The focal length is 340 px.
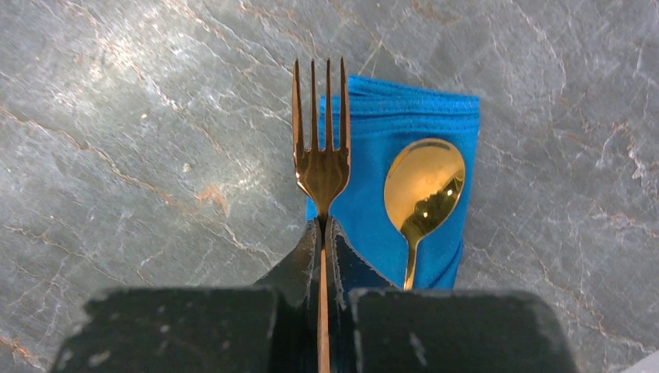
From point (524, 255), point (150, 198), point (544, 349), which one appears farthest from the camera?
point (524, 255)

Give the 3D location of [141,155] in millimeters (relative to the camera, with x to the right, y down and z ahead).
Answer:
(-98, -17, 175)

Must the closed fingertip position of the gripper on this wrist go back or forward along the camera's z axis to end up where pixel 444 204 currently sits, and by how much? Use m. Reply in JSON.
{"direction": "forward", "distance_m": 0.019}

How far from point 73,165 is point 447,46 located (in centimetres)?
20.5

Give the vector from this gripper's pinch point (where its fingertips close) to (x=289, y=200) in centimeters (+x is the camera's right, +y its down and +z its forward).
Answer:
(-2.0, -0.9, 3.7)

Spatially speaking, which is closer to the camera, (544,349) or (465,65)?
(544,349)

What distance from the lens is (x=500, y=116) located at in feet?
0.603

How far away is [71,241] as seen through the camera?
0.601 ft

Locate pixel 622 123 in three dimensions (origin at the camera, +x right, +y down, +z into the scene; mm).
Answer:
(168, -36, 189)

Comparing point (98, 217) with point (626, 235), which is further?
point (626, 235)

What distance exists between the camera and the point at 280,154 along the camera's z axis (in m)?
0.180

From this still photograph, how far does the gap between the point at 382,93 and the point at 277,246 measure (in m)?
0.101

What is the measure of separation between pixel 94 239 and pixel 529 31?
0.852 feet

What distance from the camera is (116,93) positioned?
0.168m

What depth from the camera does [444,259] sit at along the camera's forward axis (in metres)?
0.184

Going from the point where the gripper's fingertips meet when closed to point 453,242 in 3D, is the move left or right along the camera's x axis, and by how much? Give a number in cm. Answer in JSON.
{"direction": "right", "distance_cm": 7.0}

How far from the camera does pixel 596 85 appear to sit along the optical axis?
7.21 inches

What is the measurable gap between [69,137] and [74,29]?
0.172 ft

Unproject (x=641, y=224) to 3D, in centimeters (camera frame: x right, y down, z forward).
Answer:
(19.3, 2.2, 20.5)

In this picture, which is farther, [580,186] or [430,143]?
[580,186]

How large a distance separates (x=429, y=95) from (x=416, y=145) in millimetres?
30

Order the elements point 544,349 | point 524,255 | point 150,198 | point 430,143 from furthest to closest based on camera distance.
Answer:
point 524,255, point 150,198, point 430,143, point 544,349

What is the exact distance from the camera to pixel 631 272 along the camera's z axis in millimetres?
213

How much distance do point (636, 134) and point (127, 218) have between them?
0.955ft

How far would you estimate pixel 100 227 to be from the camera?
18.3cm

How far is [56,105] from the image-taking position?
16.7cm

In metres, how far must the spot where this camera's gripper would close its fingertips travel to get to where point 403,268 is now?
0.061
